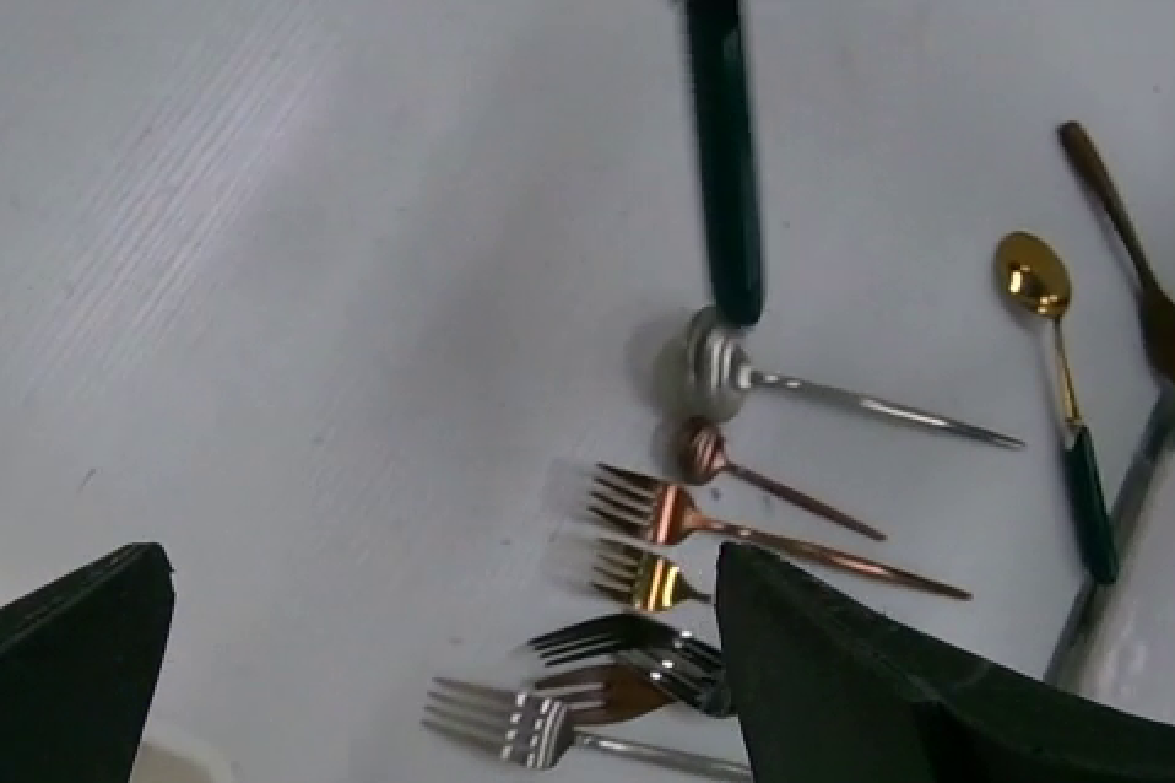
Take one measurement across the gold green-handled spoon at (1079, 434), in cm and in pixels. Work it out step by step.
Physical size ~ 17.3 cm
Edges: (1019, 231), (1117, 558)
Size in pixels = sqrt((1117 - 1019)**2 + (558 - 231)**2) = 341 px
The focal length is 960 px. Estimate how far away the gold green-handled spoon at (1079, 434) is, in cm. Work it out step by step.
Distance = focal length * physical size / size in pixels = 960 * 17.3 / 341 = 48.7 cm
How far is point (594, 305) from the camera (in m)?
0.400
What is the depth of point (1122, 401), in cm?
50.1
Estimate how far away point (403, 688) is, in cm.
36.4
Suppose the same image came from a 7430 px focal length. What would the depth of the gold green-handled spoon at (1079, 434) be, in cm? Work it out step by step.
Distance = focal length * physical size / size in pixels = 7430 * 17.3 / 341 = 376.9 cm
